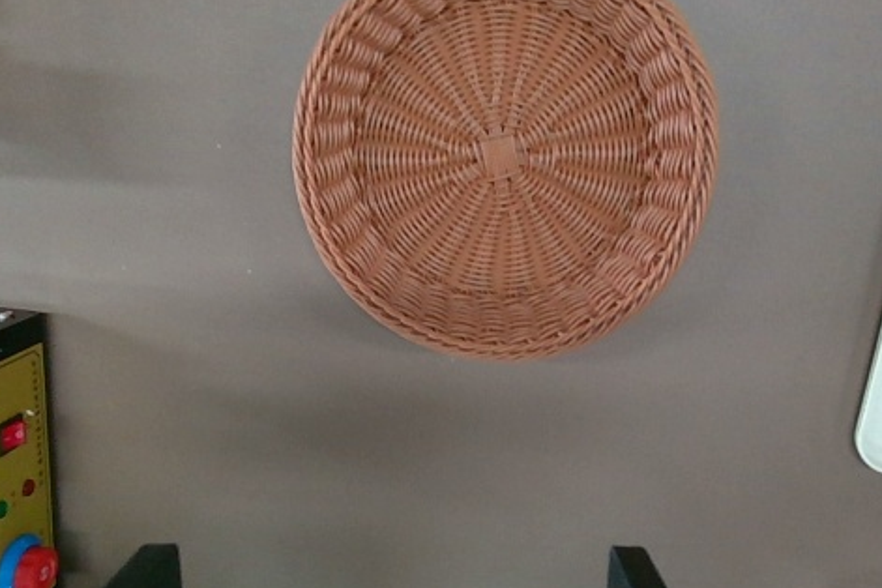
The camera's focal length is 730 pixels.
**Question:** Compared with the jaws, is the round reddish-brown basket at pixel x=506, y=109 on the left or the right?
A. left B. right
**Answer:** B. right

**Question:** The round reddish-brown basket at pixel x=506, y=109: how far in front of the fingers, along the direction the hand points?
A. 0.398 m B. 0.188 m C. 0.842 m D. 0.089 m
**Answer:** A. 0.398 m

